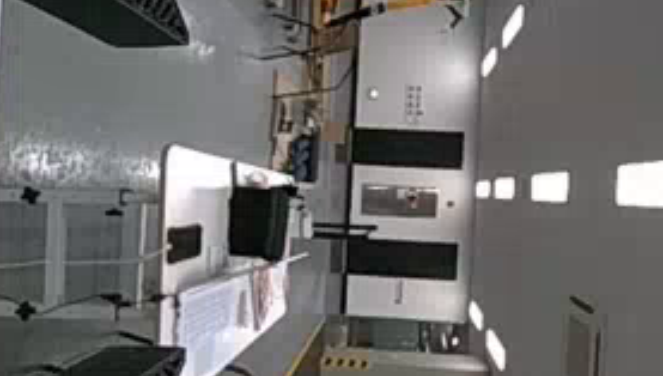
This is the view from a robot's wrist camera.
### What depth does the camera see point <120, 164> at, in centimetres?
227.2

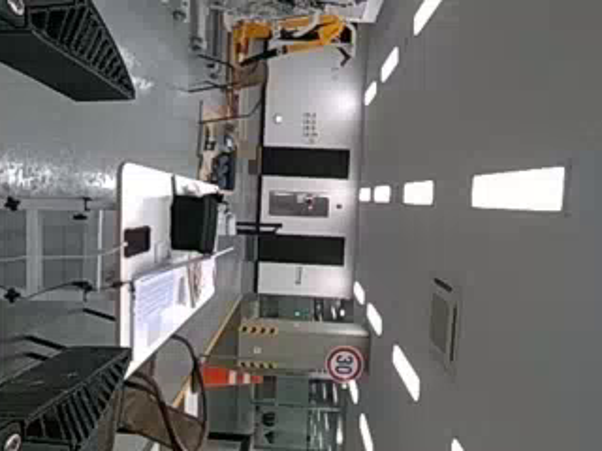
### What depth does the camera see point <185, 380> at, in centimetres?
444.9

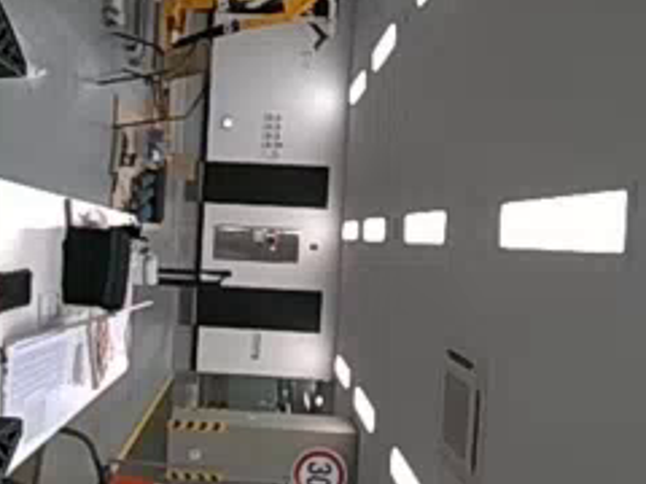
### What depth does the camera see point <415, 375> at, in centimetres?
535.7

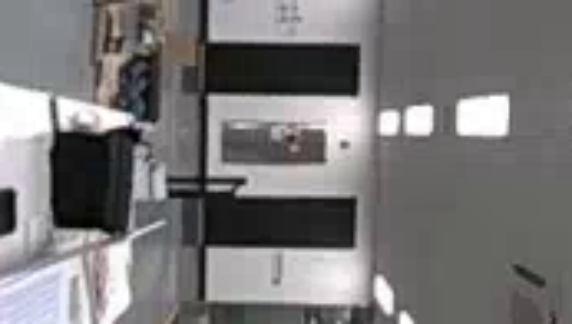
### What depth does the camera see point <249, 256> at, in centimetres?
906.9

